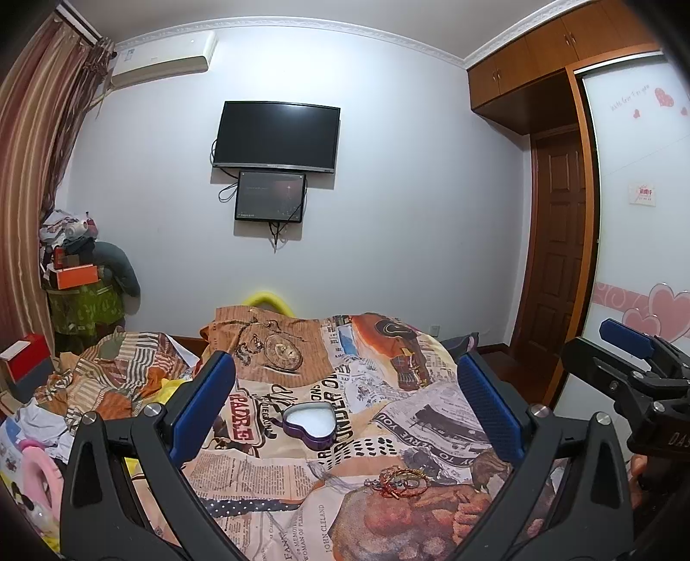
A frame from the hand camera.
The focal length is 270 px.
deeper of the spot at pixel x=532, y=357 and the spot at pixel x=170, y=83: the spot at pixel x=532, y=357
direct distance the spot at pixel x=298, y=307–the spot at pixel x=170, y=83: 183cm
Euclidean distance the spot at pixel x=532, y=357 to the spot at pixel x=421, y=443: 198cm
the spot at pixel x=225, y=211 depth from viewpoint: 142cm
depth to the spot at pixel x=368, y=212: 161cm
measured depth of the spot at pixel x=421, y=443: 36cm
the spot at pixel x=494, y=77 camera range: 126cm
